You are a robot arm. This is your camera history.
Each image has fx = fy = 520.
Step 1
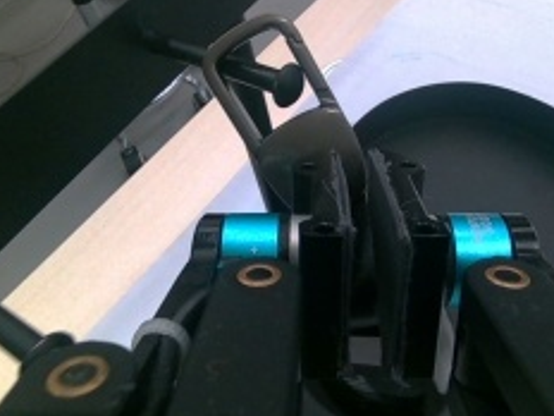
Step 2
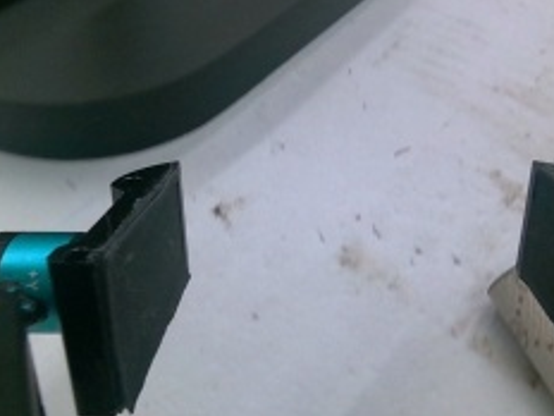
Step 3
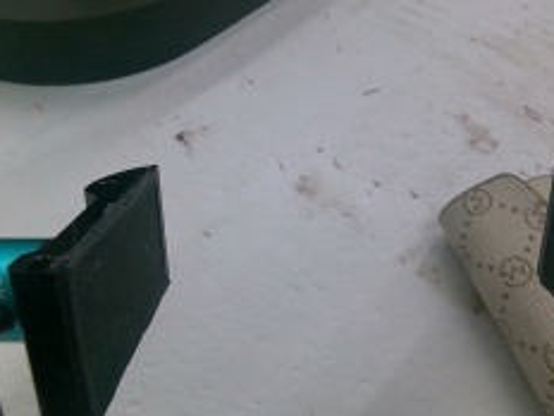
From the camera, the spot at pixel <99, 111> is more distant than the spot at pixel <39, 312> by 13.2 cm.
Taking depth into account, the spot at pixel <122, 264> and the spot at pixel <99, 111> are 13.3 cm apart.
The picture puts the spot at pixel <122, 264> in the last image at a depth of 8.5 cm.
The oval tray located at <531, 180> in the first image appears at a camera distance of 28.7 cm.
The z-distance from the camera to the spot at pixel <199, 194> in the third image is 18.2 cm.
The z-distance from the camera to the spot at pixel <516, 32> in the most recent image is 24.7 cm.
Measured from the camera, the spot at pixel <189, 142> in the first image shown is 36.7 cm away.
